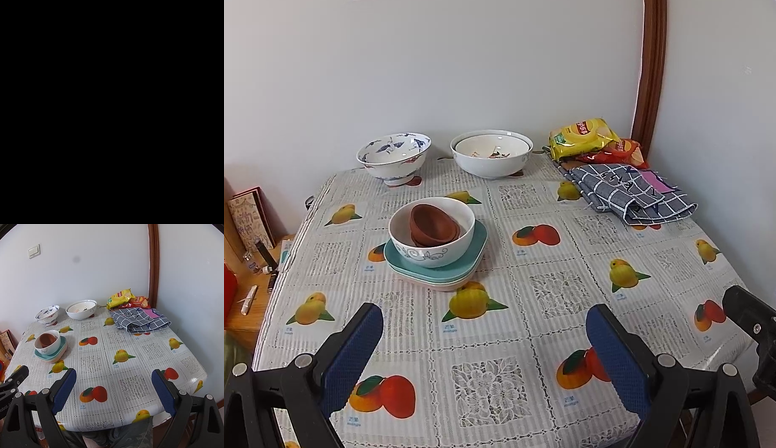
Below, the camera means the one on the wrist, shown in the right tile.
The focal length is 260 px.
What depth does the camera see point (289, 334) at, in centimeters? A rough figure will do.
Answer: approximately 26 centimeters
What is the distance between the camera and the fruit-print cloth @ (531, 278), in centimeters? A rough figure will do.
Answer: approximately 38 centimeters
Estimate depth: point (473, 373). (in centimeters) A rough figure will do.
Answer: approximately 26 centimeters
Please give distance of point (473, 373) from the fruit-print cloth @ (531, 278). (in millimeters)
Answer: approximately 165 millimeters
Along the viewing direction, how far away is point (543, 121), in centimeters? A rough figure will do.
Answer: approximately 72 centimeters
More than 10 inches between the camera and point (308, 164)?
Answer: yes
